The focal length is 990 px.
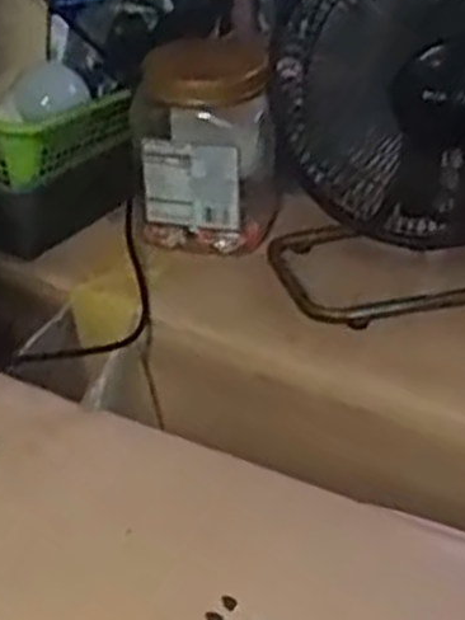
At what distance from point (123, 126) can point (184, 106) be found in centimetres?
6.4

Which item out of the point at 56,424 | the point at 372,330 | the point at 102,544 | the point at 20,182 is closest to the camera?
the point at 102,544

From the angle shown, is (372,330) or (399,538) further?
(372,330)

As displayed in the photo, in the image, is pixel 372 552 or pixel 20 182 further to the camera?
pixel 20 182

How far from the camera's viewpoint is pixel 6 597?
58.3 centimetres

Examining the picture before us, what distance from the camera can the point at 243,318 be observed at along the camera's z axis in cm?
88.2

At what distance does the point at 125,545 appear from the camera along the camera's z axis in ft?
2.015

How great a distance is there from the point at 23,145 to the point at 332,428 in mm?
383

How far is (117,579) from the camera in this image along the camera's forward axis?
1.953 feet

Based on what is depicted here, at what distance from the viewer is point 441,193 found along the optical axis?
3.238 feet

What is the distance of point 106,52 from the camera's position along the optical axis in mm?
992

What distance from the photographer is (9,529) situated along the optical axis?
0.619 metres

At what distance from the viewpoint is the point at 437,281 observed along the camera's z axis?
93.3 cm

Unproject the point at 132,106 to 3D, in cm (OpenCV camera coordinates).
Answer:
(-9.7, -19.6, 98.1)

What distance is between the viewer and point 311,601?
0.589m

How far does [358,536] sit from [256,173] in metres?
0.453

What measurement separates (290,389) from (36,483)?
0.283m

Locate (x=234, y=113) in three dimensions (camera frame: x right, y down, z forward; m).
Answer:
(0.002, -0.184, 0.960)

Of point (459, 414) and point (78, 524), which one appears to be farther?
point (459, 414)

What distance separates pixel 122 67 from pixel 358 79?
0.776 ft

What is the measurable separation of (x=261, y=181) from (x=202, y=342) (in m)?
0.201

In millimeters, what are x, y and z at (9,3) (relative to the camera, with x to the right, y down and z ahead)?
(-221, -301, 1012)

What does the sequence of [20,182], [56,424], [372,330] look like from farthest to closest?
[20,182]
[372,330]
[56,424]
